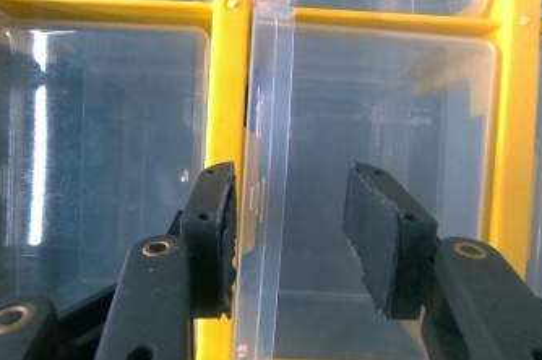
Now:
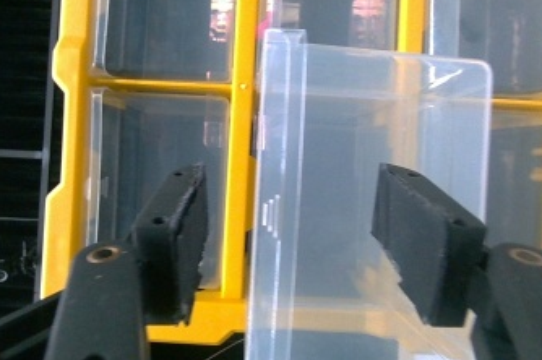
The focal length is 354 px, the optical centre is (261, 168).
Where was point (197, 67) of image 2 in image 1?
out of view
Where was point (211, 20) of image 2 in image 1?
out of view
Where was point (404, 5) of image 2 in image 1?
out of view
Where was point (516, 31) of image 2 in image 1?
out of view
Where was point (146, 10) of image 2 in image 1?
out of view
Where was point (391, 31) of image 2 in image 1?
out of view
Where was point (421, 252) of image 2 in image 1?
on the gripper
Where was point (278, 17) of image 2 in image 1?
out of view
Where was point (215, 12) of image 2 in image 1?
out of view
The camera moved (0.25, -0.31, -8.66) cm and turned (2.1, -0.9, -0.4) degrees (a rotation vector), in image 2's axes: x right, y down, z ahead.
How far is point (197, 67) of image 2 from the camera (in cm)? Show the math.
Match in image 1: out of view, so can't triangulate
Depth by eye ≈ 21.2 cm
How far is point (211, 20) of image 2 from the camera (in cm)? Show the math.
Match in image 1: out of view, so can't triangulate
Depth by eye ≈ 21.1 cm
